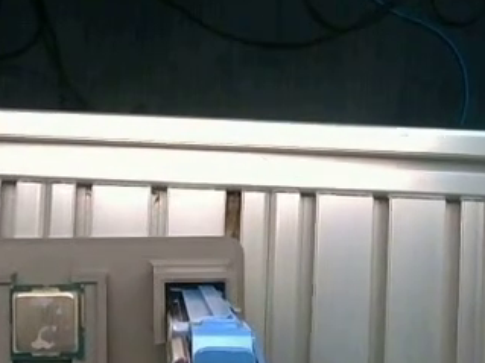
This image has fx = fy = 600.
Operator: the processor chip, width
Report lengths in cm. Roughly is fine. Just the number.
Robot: 3
